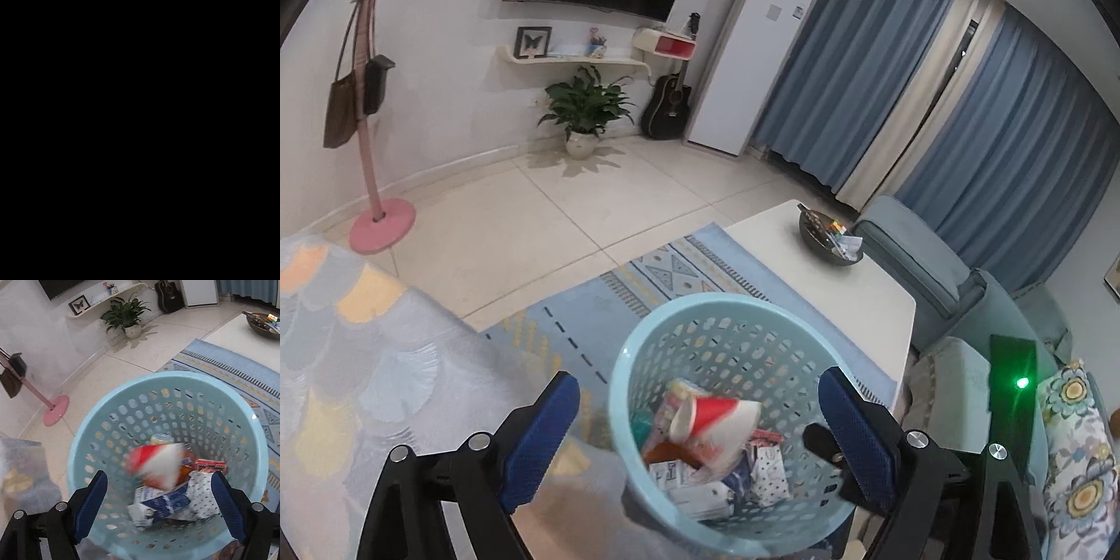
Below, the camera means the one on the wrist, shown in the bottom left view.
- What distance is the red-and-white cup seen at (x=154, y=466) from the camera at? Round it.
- About 24 centimeters.
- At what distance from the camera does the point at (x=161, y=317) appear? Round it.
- About 184 centimeters.
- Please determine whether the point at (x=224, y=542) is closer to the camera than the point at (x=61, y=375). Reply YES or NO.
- YES.
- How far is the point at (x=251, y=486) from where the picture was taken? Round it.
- About 13 centimeters.
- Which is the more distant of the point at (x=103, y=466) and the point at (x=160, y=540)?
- The point at (x=103, y=466).
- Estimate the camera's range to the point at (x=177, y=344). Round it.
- About 138 centimeters.
